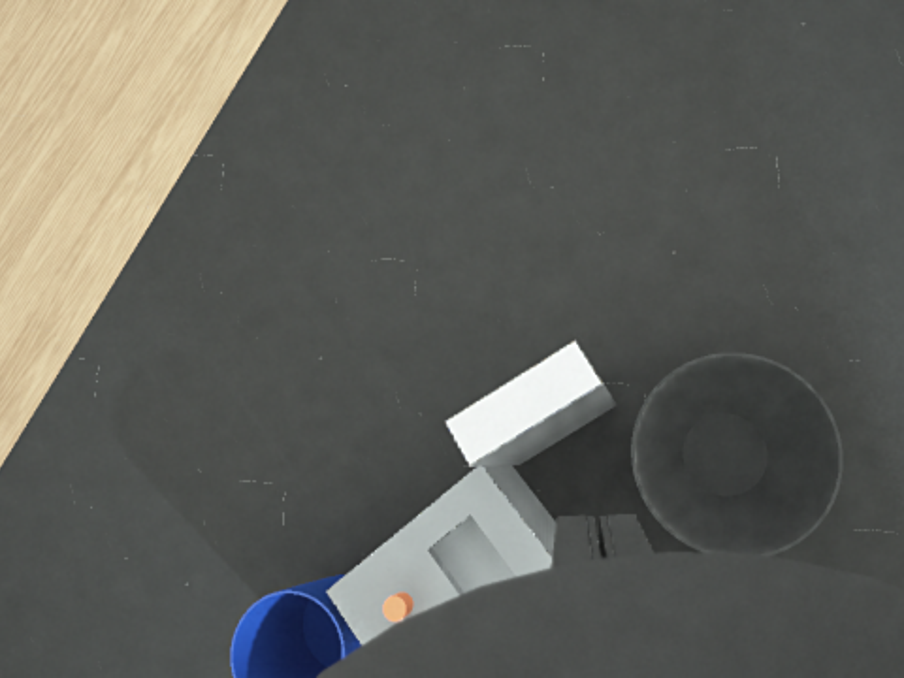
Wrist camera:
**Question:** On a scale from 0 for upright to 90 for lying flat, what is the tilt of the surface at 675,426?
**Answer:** 41 degrees

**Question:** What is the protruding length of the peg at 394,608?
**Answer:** 11 mm

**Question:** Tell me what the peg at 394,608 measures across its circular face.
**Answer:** 11 mm

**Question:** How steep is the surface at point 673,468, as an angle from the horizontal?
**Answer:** 47 degrees

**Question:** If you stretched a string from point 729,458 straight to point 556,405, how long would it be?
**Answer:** 146 mm

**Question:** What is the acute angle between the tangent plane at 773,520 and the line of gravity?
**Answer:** 31 degrees

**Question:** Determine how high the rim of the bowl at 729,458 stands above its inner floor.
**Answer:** 48 mm

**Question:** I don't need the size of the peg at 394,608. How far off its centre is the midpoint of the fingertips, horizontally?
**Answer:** 121 mm

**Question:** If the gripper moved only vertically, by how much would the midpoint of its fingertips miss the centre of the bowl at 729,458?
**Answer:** 54 mm

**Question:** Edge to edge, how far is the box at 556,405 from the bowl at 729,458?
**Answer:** 15 mm

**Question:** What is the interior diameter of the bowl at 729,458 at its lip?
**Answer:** 97 mm

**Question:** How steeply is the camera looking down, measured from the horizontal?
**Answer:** 72 degrees

